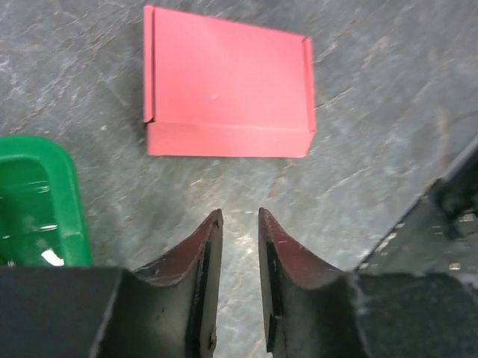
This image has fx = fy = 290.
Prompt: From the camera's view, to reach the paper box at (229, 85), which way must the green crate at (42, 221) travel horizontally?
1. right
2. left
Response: 1. right

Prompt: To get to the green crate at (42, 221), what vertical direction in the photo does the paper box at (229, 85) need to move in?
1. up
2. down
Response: 2. down

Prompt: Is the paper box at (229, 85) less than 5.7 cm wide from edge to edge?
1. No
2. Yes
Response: 1. No

